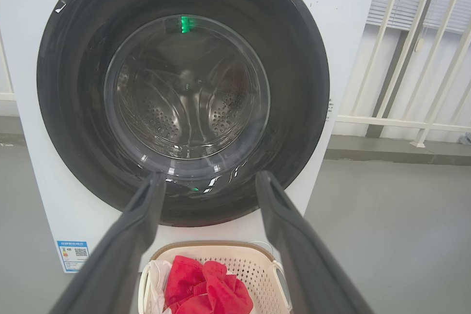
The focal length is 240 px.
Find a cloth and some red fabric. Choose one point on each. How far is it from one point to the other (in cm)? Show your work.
Cloth: pixel (159, 270), depth ≈ 51.7 cm
Red fabric: pixel (206, 294), depth ≈ 46.2 cm
Offset in the image plane ≈ 10.7 cm
Depth offset = 51.7 − 46.2 = 5.5 cm
Total distance = √(offset in the image plane² + depth offset²) = √(10.7² + 5.5²) = 12.0 cm
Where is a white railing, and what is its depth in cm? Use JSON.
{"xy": [425, 124], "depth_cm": 144.9}
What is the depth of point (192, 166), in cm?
53.9
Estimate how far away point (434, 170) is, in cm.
132.5
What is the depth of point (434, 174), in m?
1.283
